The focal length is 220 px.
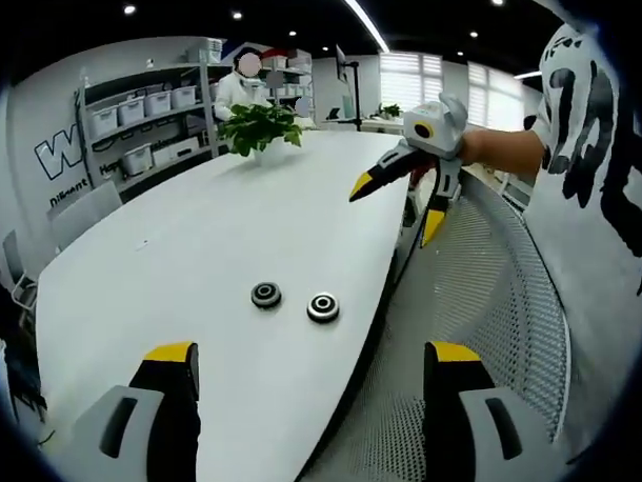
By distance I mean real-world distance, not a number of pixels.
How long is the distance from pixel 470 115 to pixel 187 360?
226.35 inches

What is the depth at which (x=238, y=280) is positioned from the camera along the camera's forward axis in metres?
0.36

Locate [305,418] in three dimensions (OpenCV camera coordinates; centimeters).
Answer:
(-1.6, 18.5, 17.8)

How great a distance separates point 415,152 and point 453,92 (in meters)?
5.39

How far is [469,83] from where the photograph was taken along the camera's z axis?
3.21 meters

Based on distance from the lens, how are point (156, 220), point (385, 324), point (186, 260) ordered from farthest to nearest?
point (156, 220) > point (186, 260) > point (385, 324)

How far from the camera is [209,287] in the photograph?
34.2cm

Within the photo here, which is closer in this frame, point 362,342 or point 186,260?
point 362,342

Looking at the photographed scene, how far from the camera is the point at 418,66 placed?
356.4 cm

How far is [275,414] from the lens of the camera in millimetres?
182

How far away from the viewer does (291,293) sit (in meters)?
0.33

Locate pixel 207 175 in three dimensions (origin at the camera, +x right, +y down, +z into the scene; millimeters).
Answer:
(-541, -317, 941)

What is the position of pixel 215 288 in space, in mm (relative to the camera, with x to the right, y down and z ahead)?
(-178, 80, 341)

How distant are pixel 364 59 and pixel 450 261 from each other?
225.15 inches

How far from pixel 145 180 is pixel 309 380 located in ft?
8.63

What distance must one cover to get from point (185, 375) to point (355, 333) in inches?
9.11

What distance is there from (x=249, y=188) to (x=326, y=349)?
1.988ft

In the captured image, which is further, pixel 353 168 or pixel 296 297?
pixel 353 168

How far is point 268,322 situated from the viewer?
11.26 inches

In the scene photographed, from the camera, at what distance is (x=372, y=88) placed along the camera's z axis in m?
4.20

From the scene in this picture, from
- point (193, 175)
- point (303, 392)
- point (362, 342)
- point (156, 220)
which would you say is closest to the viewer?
point (303, 392)

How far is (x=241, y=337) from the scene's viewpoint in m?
0.27

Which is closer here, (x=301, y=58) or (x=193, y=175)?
(x=193, y=175)
